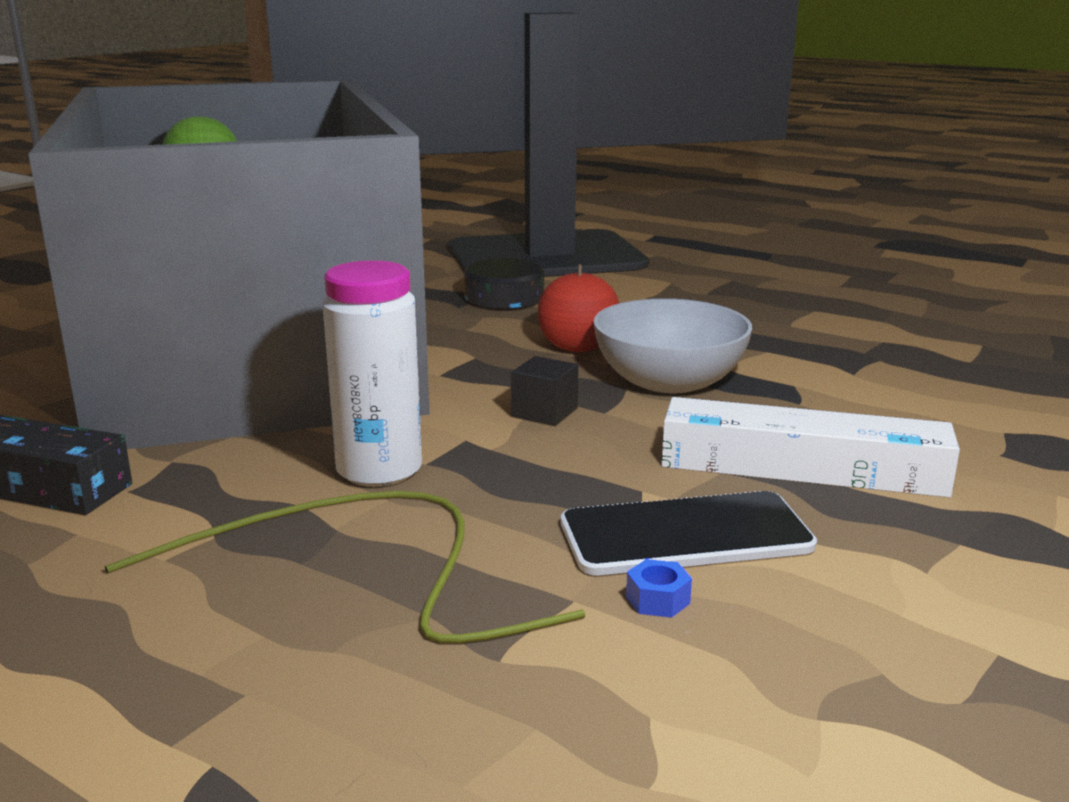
The bowl at (672, 332) — depth? 959 mm
Looking at this photo, what's the depth of the can at (503, 284)? 1080 mm
From where the camera stands, is the nut at (658, 587) or the jar at (372, 372) closer? The nut
Taking depth into account, what's the distance between the can at (503, 284) and the point at (494, 506)? 415 mm
